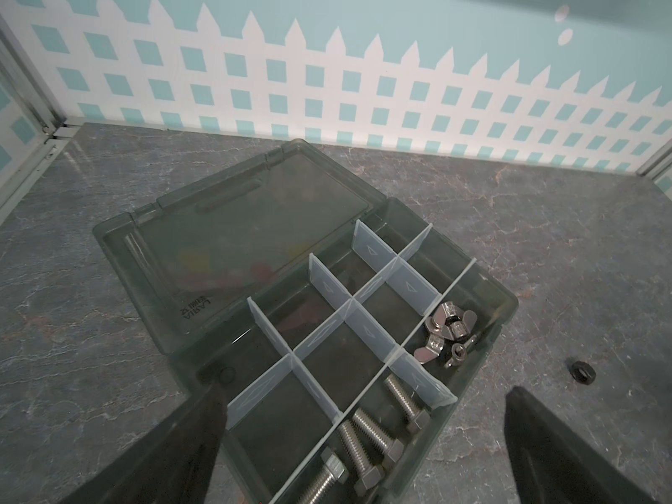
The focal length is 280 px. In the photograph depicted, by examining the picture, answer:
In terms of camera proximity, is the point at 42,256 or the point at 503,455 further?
the point at 42,256

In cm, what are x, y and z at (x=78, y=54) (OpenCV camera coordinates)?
(-37.0, -26.9, 43.7)

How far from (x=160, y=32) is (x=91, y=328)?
1.242ft

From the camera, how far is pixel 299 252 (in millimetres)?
370

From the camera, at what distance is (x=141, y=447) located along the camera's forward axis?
7.1cm

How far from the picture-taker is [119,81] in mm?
464

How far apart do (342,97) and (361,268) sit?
0.971 feet

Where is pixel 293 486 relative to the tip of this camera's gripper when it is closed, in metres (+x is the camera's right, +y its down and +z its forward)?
(-0.041, 0.130, 0.144)

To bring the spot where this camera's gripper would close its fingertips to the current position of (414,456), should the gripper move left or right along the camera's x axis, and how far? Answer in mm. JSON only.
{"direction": "right", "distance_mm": 56}

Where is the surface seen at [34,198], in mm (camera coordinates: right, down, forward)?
(-368, -63, 382)

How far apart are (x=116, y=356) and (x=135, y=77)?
15.71 inches

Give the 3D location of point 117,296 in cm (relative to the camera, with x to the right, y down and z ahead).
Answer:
(-22.8, 4.3, 32.2)

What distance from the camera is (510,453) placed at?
0.288 feet

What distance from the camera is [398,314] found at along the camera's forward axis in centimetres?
33.1

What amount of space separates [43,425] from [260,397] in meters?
0.169

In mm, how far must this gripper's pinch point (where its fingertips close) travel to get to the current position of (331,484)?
183

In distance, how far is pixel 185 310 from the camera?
0.979ft

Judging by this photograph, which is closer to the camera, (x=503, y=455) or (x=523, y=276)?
(x=503, y=455)

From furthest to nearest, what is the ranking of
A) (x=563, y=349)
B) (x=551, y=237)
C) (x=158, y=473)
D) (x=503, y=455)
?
(x=551, y=237) → (x=563, y=349) → (x=503, y=455) → (x=158, y=473)

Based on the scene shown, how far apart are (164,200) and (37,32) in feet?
0.949

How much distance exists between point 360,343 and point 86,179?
1.363ft

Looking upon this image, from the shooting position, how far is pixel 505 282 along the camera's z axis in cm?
37.4

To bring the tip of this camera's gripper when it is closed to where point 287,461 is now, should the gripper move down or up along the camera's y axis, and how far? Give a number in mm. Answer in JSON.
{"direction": "down", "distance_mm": 119}

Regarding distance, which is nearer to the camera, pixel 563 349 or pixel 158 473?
pixel 158 473

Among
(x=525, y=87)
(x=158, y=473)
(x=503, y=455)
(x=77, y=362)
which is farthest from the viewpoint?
(x=525, y=87)

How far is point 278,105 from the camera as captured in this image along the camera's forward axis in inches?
19.37

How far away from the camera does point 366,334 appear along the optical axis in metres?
0.292
